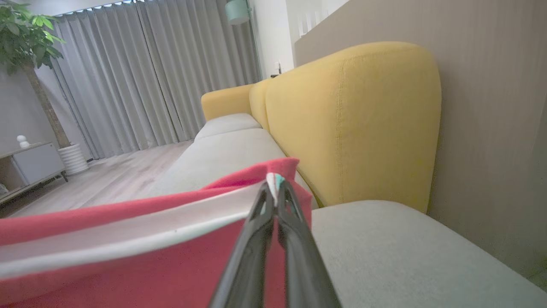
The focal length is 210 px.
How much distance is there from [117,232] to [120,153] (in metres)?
3.985

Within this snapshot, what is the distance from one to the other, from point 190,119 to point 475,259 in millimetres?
3610

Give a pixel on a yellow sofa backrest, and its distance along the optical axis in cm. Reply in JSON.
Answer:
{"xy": [354, 124], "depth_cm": 49.1}

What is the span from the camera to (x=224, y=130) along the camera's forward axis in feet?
5.325

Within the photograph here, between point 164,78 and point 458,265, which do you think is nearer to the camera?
point 458,265

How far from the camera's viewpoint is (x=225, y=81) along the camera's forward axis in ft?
10.785

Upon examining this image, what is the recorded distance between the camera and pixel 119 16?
2761 millimetres

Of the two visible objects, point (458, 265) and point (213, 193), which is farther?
point (458, 265)

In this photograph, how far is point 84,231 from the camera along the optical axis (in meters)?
0.114

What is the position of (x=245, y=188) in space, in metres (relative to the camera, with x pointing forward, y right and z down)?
(0.111, -0.015, 0.009)

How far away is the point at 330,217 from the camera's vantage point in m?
0.412

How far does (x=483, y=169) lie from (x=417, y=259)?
0.371m

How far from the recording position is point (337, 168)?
54.7 cm

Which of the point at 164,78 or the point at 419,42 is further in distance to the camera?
the point at 164,78

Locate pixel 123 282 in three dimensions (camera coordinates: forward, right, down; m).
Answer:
(0.125, -0.091, 0.068)

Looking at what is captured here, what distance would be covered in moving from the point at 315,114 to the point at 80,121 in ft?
12.917

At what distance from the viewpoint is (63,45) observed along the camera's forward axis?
273.2 cm

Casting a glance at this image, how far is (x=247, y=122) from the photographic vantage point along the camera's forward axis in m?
1.832
